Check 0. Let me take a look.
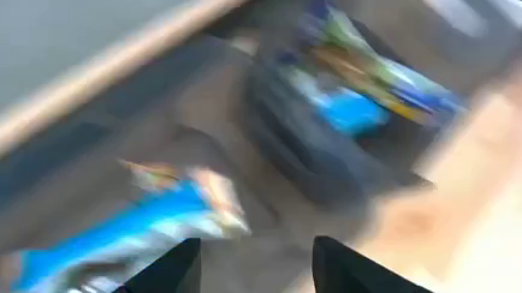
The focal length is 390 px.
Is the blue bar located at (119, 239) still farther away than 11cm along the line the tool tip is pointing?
No.
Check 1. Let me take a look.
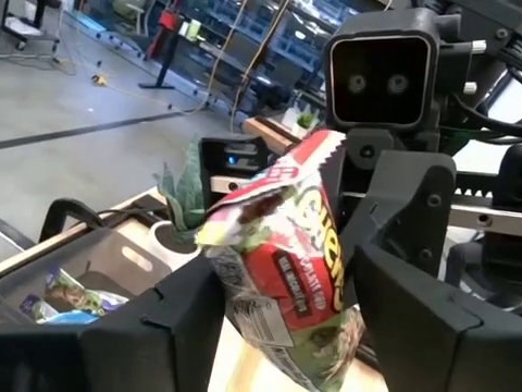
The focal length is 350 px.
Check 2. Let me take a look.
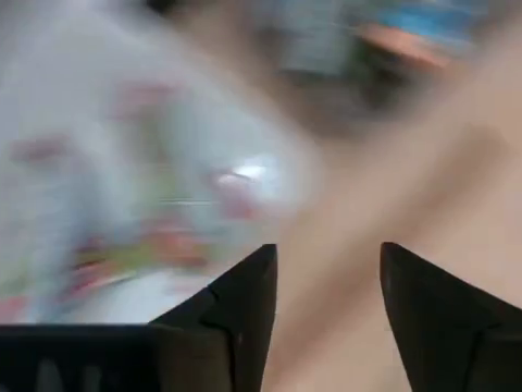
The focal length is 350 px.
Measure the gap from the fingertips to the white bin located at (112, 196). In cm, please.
17.7cm.
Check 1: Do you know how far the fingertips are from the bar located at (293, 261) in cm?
2.8cm.
